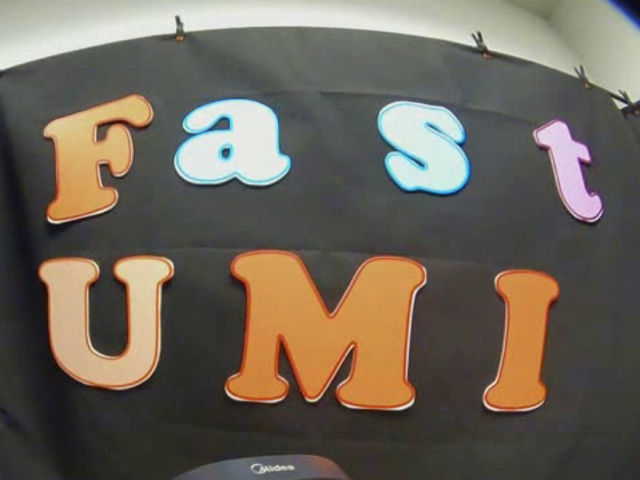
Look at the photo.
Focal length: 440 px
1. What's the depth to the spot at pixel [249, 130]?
86.9 centimetres
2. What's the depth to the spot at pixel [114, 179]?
83.3 centimetres
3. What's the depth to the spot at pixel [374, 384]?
76.5 centimetres
